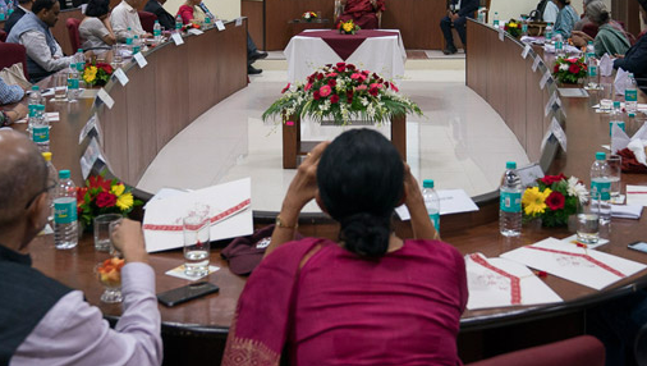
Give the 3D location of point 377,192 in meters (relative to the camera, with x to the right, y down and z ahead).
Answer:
(0.11, 0.02, 1.76)

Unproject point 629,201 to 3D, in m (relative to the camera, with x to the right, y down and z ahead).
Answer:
(1.05, 0.06, 3.05)

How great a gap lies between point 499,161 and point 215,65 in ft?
12.7

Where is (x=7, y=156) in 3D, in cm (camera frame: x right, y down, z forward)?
(-63, -5, 180)

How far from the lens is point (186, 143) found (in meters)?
7.42

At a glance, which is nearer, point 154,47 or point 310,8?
point 154,47

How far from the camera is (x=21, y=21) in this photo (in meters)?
6.82

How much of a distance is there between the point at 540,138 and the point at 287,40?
8009 millimetres

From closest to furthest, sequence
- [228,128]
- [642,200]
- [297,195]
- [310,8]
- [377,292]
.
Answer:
[377,292], [297,195], [642,200], [228,128], [310,8]

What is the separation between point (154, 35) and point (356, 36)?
7.26 feet

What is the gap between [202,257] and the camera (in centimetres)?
244

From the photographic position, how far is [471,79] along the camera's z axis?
1060 centimetres

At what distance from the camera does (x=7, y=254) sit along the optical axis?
1.75m

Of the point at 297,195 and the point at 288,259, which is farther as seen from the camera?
the point at 297,195

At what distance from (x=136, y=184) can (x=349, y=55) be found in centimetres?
426

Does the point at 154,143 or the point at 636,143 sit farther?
the point at 154,143

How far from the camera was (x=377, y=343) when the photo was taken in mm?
1607

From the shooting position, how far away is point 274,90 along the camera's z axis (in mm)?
10456

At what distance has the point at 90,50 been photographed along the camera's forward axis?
333 inches

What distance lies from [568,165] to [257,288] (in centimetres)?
220

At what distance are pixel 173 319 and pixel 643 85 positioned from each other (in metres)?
5.48

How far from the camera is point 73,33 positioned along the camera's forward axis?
875 cm

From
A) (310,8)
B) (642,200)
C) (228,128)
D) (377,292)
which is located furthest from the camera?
(310,8)
